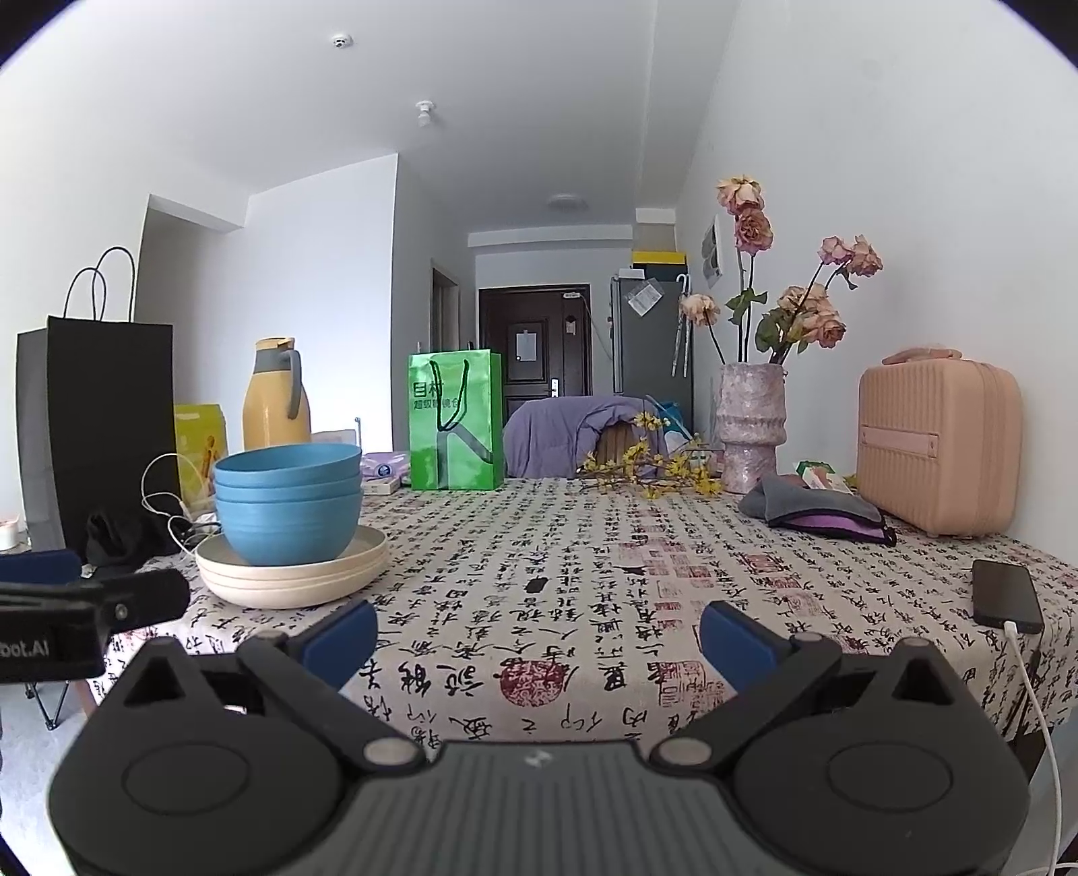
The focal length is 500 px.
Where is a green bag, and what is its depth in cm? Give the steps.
Location: (455, 391)
Endpoints: (409, 421), (502, 419)
Size in the image = sqrt((502 - 409)^2 + (421 - 419)^2) = 93 px
Physical size ≈ 18.2 cm
Distance from the camera = focal length * physical size / size in the image = 500 * 18.2 / 93 = 97.8 cm
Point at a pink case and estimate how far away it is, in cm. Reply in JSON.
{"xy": [937, 418], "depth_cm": 47.2}
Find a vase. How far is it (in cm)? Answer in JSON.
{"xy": [750, 418], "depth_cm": 82.0}
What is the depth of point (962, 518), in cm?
46.2
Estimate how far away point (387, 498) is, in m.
0.869
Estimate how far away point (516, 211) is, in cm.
403.2
